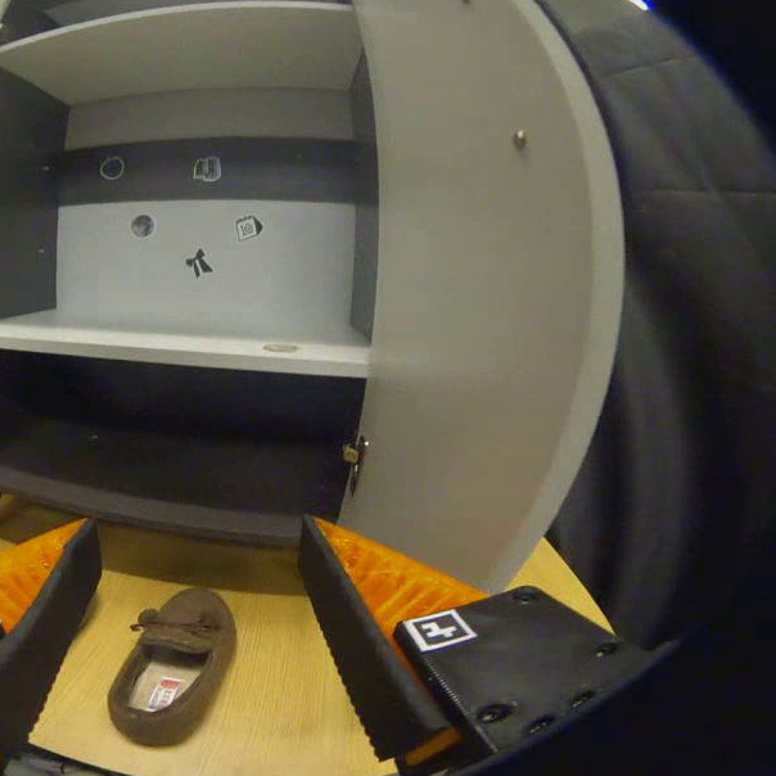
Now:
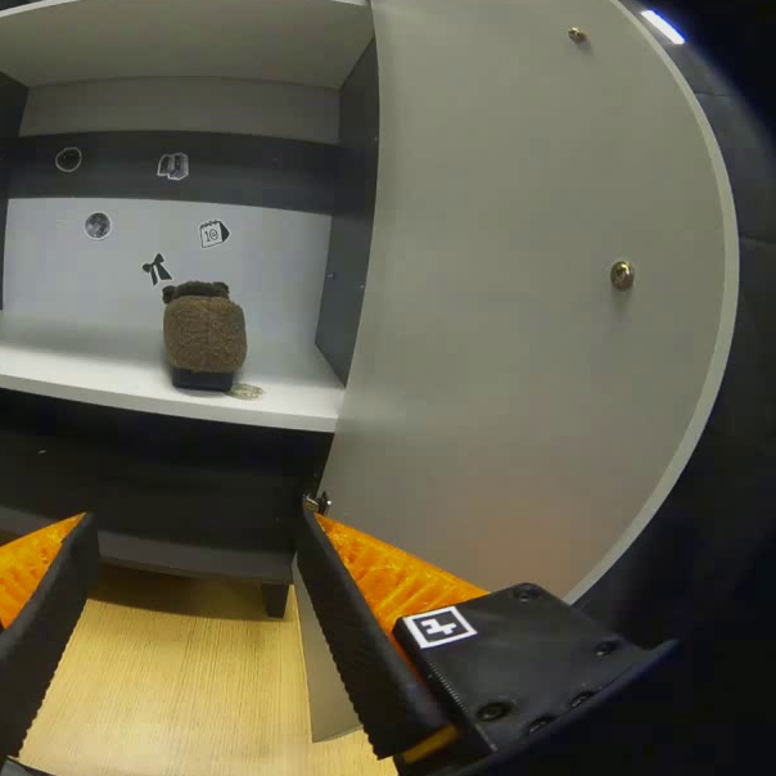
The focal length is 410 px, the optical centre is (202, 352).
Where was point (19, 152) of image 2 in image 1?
[66, 164]
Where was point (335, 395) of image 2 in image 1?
[363, 350]
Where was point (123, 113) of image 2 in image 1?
[158, 125]
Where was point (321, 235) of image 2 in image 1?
[346, 223]
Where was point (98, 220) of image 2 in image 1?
[143, 221]
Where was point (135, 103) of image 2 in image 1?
[168, 115]
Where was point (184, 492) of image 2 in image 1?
[232, 463]
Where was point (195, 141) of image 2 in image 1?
[225, 146]
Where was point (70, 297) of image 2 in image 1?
[120, 292]
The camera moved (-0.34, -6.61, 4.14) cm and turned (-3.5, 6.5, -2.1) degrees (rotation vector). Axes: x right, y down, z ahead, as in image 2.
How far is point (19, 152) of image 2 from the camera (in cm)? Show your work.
Same point in image 1: (66, 164)
Lens distortion: too large to triangulate
Estimated depth ≈ 55.5 cm
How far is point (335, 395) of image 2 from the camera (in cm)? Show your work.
Same point in image 1: (363, 350)
Lens distortion: too large to triangulate
Estimated depth ≈ 37.7 cm
